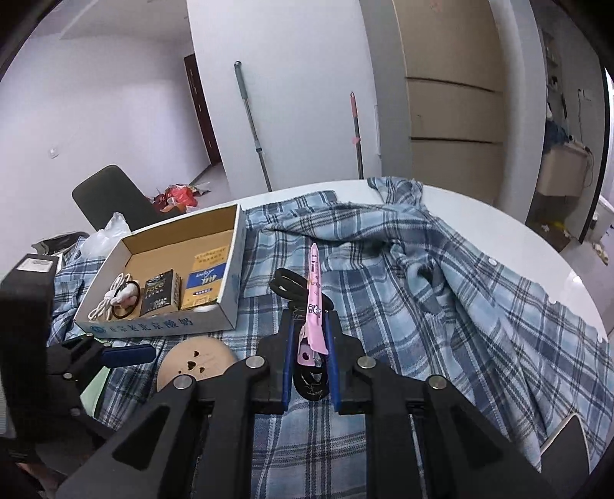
### What's the distance between the spot at pixel column 198, row 294 and the spot at pixel column 392, row 86 in mm? Say it as you would aloud.
one thousand seventy-two millimetres

### What's the distance between the spot at pixel column 385, row 80 and the spot at pixel column 218, row 367 in mm? Say it as you would aloud.
one thousand two hundred one millimetres

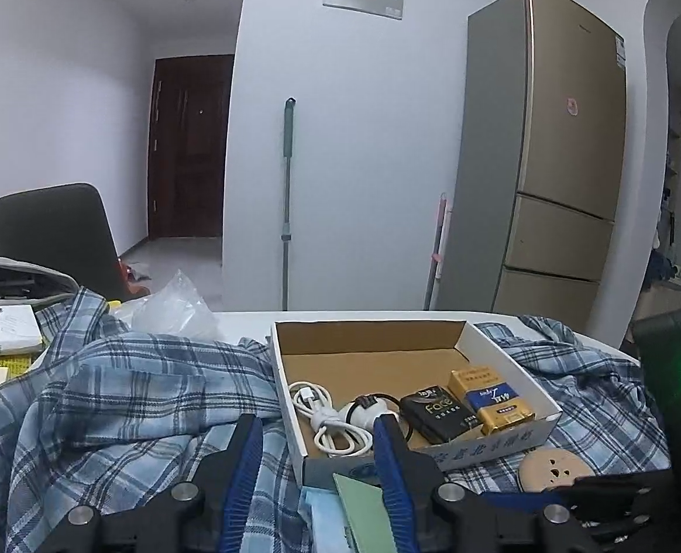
### What's the distance between the spot at pixel column 172, row 235 and the spot at pixel column 144, row 112 in mm? Say it as you would aloud.
one thousand four hundred ninety millimetres

### What's the distance between the spot at pixel column 377, row 307 and the spot at pixel column 183, row 218 in mm? Say it as you would aloud.
three thousand eighteen millimetres

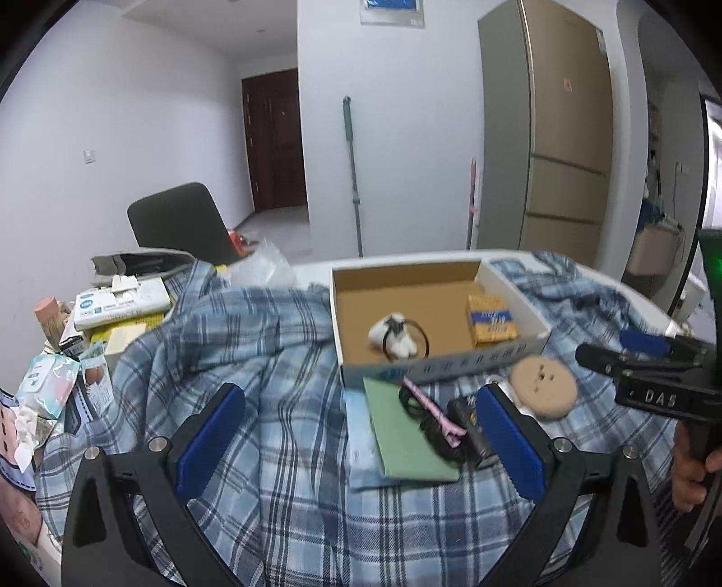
### What's the distance between the spot at pixel column 353, row 293 and the spot at pixel column 221, row 186 in mm? Say it as you would aloud.
three thousand one hundred thirty-four millimetres

### What's the distance between the spot at pixel column 300, row 518 and the spot at pixel column 536, row 339 in mm? Say it as you would aloud.
two hundred eighty-four millimetres

